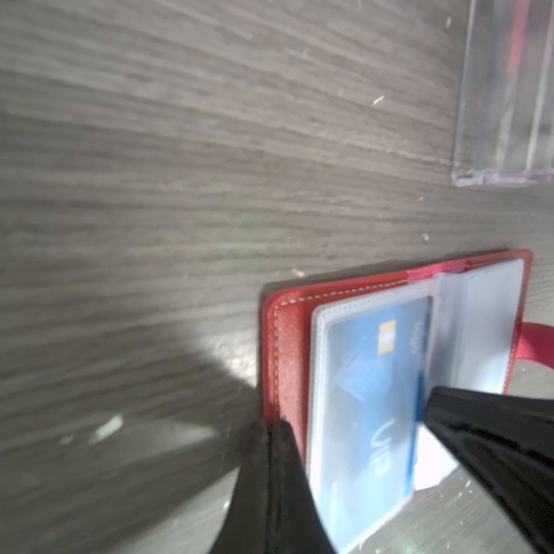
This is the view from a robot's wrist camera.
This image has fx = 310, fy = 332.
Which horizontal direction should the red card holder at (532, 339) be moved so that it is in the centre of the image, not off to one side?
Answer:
left
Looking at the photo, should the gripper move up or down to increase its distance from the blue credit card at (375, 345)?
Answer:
down
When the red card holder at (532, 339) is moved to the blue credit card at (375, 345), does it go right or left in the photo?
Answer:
left
